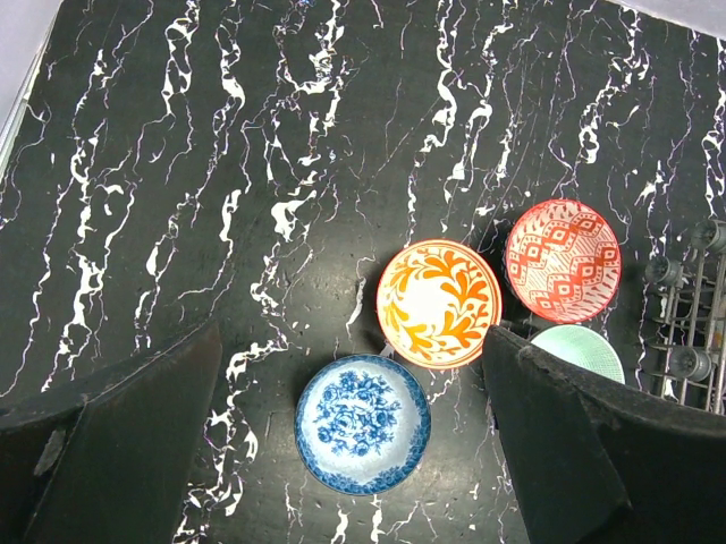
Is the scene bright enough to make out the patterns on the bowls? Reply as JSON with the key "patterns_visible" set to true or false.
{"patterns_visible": true}

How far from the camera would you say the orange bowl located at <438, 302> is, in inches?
17.2

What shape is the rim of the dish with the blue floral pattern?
Round, like a circle

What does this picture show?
A gripper's two dark fingers reach over a black marble-patterned surface with white veins, where several patterned bowls sit near a metal rack.

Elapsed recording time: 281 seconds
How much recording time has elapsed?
The elapsed recording time is 281 seconds.

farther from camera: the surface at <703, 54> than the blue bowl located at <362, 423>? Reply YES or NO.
YES

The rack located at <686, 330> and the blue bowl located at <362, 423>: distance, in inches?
14.5

